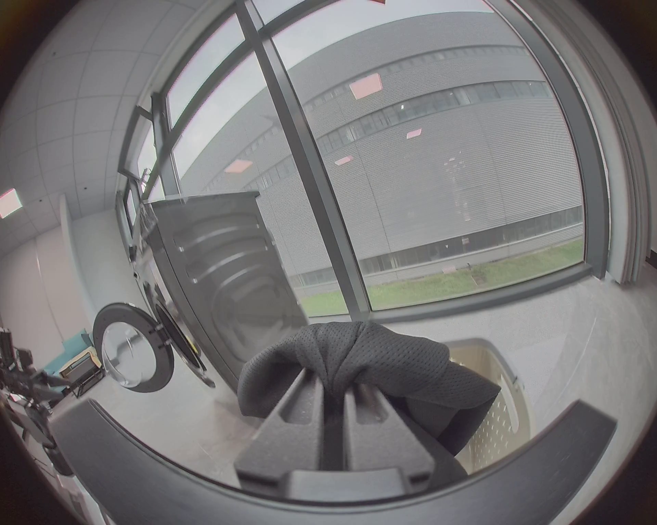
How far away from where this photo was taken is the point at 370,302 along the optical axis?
103.0 centimetres

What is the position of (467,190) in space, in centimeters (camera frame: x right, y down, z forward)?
(63.5, -32.6, 65.0)

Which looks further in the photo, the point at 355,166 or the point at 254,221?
the point at 355,166

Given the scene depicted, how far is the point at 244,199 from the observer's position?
0.550 m

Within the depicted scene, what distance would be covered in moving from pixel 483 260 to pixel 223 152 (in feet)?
5.602

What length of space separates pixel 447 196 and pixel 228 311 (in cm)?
96.1

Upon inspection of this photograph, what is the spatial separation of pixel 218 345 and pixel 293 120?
0.934 metres

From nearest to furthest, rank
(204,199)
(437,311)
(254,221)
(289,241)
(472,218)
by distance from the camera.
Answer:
(204,199), (254,221), (472,218), (437,311), (289,241)

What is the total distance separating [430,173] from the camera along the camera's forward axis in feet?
2.262

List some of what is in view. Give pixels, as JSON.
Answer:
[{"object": "black garment", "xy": [356, 359]}]

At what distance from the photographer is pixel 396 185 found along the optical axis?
2.511ft

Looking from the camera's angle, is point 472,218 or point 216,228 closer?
point 216,228

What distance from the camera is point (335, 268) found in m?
0.861

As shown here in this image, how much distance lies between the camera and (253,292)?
1.682 feet

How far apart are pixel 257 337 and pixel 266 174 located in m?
0.890

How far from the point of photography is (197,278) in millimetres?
374

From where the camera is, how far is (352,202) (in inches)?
34.23

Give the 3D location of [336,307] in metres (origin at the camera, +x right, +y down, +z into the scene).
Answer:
(0.052, 0.290, 1.125)
